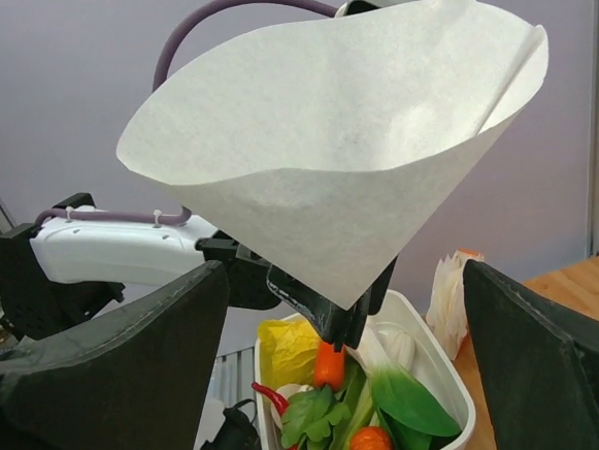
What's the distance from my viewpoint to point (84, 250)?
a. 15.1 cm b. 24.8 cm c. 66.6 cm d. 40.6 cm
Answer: d
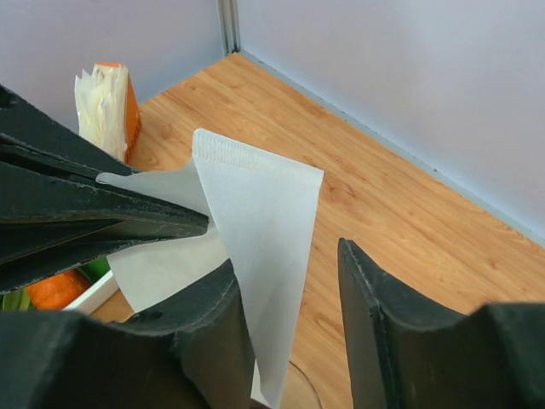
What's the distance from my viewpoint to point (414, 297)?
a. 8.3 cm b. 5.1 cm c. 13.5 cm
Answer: a
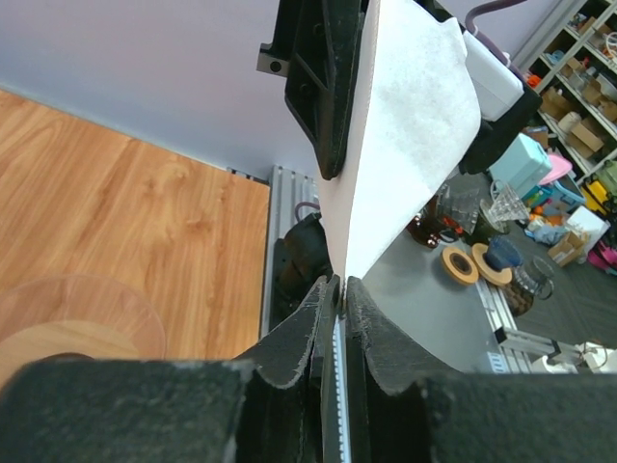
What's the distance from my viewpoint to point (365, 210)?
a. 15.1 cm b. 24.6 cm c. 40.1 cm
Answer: a
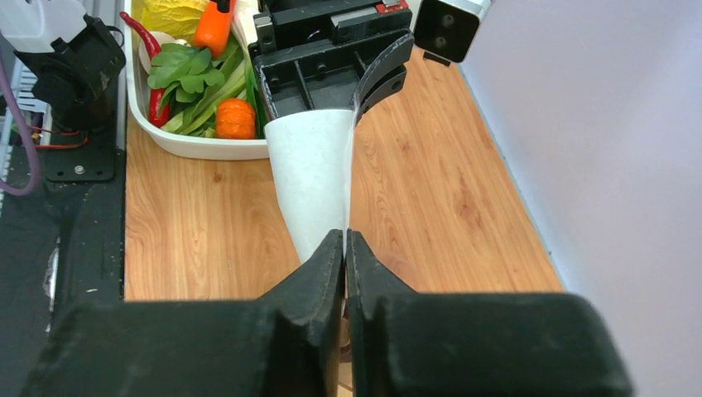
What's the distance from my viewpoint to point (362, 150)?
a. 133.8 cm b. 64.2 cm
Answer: b
